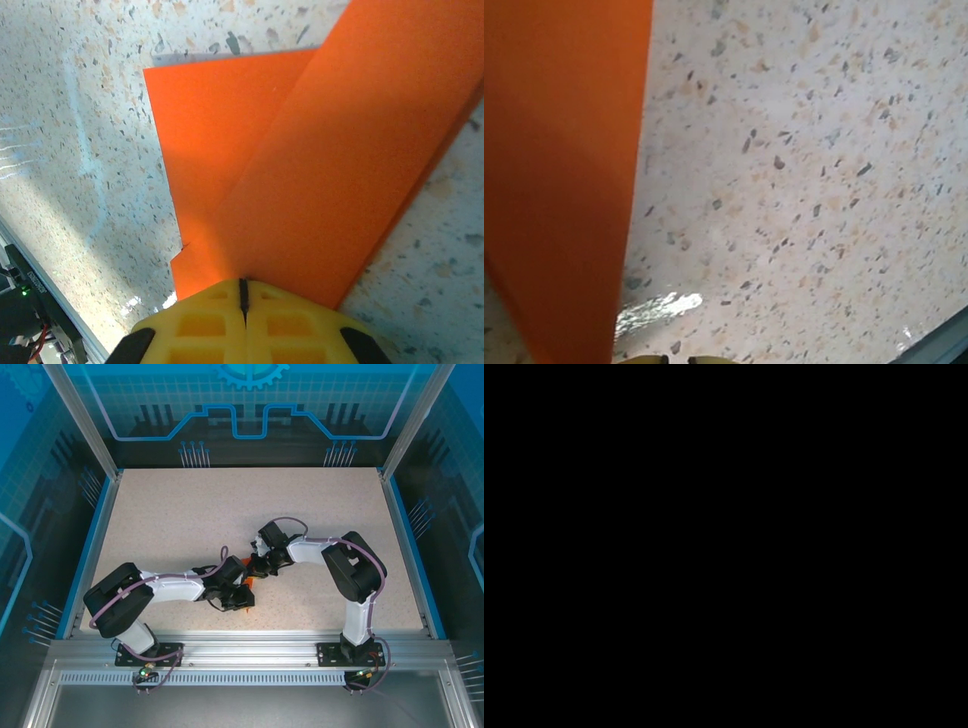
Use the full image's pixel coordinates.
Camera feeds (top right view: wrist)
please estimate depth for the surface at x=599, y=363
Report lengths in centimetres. The depth is 7.8 centimetres.
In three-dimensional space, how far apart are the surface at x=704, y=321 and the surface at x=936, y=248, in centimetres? 11.0 centimetres
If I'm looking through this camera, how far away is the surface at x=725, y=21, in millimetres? Looks like 81 millimetres.
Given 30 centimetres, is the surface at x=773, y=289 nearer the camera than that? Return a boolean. True
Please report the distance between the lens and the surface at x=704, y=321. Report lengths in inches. 4.3 inches, roughly.
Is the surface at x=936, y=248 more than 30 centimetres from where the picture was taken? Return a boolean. False
